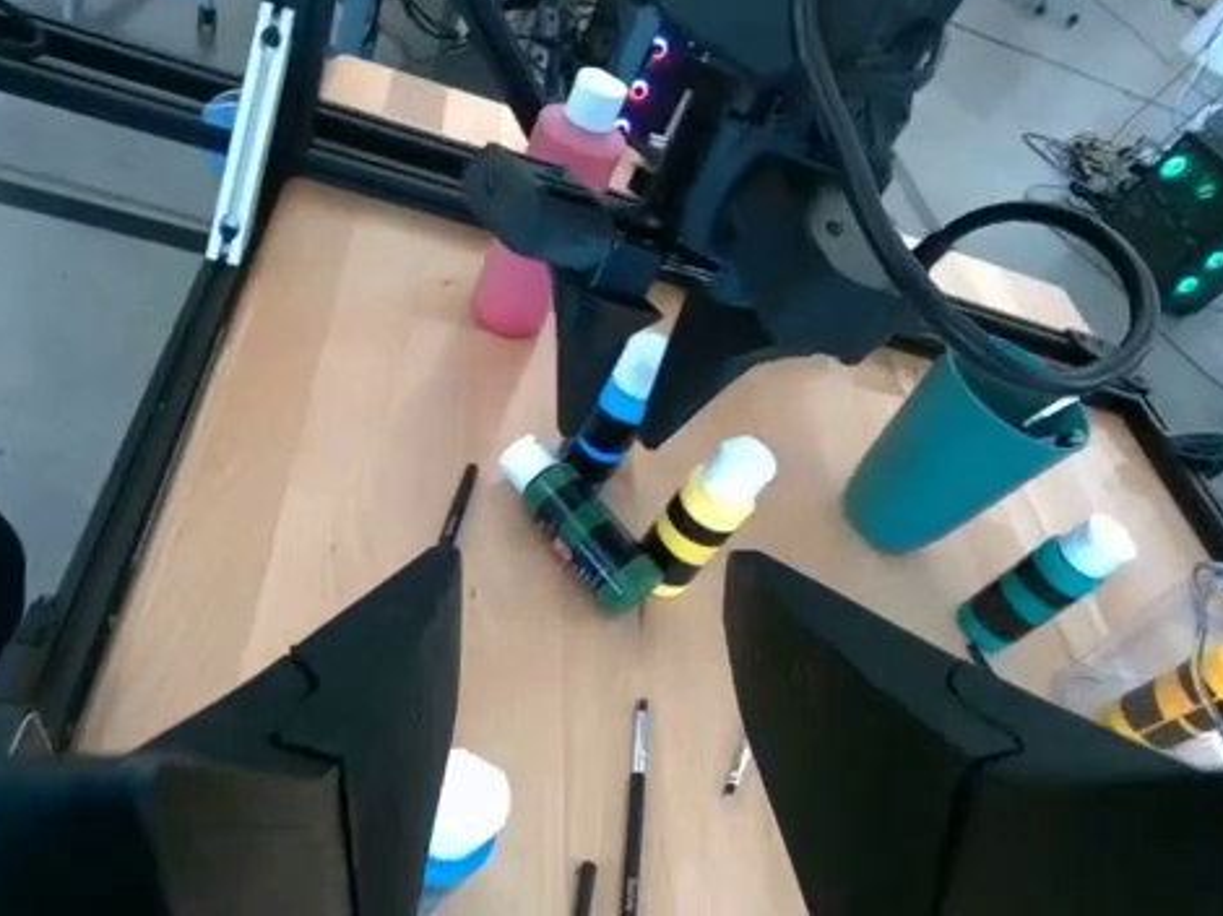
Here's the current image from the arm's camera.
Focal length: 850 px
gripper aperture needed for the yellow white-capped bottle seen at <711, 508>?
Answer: 1.2 inches
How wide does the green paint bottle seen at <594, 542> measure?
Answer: 1.2 inches
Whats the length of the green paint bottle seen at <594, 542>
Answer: 4.0 inches
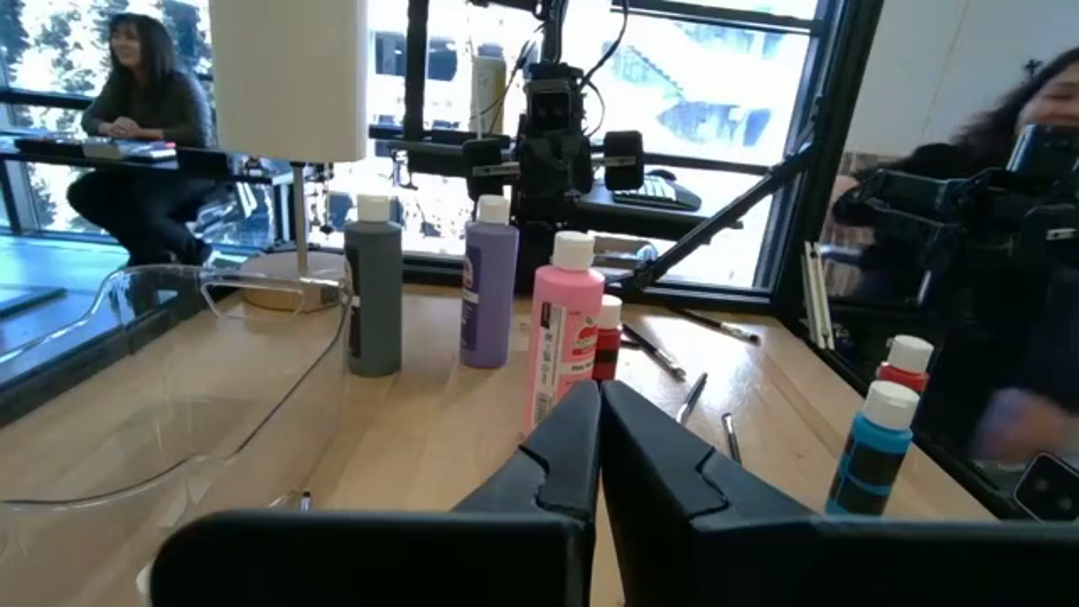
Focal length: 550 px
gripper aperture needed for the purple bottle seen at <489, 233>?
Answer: 1.8 inches
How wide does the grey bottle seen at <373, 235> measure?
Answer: 1.7 inches
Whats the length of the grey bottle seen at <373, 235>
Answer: 6.3 inches
